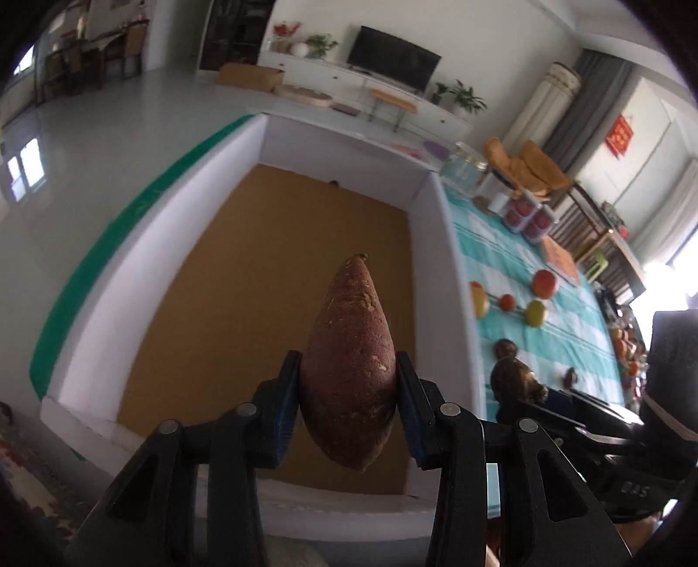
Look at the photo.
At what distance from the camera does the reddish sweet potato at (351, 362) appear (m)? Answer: Its depth is about 0.092 m.
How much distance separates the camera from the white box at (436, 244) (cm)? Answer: It's about 32.5 cm away.
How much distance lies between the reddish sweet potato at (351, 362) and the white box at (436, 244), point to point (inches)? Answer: Estimated: 10.7 in.
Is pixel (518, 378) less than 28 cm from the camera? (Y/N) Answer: Y
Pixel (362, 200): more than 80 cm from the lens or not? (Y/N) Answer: N
